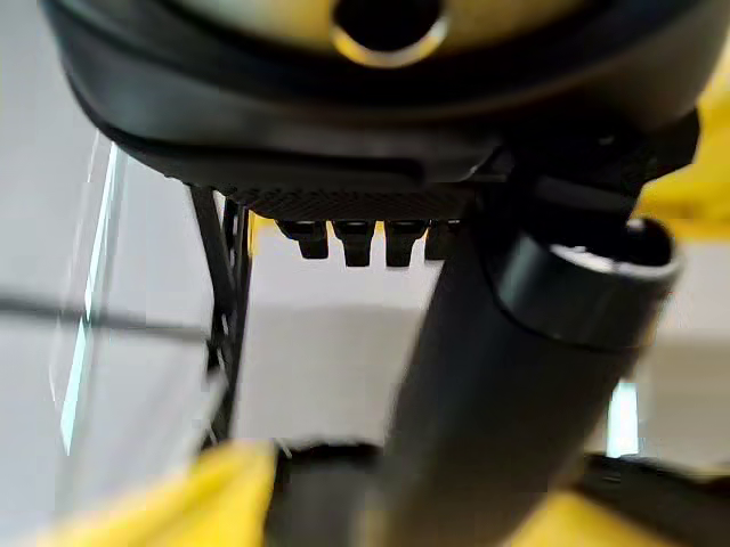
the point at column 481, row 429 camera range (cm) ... 7.5
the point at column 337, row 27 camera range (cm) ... 4.4
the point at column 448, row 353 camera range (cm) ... 7.4
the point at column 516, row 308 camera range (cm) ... 5.8
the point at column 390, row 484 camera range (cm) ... 10.0
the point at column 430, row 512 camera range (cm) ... 9.4
